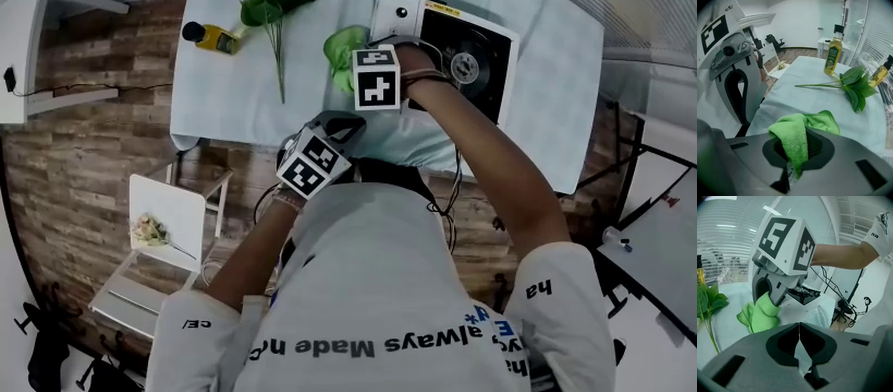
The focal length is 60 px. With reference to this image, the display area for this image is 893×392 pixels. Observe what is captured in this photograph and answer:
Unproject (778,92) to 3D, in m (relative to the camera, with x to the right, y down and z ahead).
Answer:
(-0.065, -0.021, 0.228)

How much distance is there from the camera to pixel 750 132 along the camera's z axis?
16.3 cm

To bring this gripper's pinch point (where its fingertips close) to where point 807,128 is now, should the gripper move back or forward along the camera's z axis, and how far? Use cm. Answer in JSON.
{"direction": "back", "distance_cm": 1.9}

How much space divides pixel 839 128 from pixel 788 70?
0.341 metres

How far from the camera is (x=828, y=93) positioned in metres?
0.196

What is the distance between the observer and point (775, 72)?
967mm

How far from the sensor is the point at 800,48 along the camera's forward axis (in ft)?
8.221

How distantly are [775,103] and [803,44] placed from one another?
3.400m

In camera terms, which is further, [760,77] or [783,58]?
[783,58]

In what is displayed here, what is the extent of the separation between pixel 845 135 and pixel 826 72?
26.7cm

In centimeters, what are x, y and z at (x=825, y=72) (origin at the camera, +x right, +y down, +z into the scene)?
(14.4, -12.5, 24.3)

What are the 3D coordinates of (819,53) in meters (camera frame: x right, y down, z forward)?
(0.466, -0.891, 0.922)

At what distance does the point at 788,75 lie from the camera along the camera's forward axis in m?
0.276

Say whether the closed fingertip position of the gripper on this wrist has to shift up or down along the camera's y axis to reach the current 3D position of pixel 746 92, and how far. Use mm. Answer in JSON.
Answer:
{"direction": "up", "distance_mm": 61}

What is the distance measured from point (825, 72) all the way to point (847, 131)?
0.260 m

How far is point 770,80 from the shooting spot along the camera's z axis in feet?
5.151

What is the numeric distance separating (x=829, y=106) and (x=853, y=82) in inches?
4.28

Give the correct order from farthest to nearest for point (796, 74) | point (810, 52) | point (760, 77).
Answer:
point (810, 52)
point (796, 74)
point (760, 77)

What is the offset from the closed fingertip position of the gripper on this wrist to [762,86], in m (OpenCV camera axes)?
(-0.056, -0.072, -0.017)

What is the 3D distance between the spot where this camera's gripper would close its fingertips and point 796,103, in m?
0.094

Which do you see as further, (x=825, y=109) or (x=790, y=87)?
(x=790, y=87)

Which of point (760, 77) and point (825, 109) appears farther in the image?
point (825, 109)

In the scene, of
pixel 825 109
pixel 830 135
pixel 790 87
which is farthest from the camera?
pixel 790 87

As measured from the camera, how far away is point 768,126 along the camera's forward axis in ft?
0.548

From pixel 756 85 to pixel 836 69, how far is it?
0.357 metres

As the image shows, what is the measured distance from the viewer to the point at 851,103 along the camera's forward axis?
158 millimetres

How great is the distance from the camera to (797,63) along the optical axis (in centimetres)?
32.0
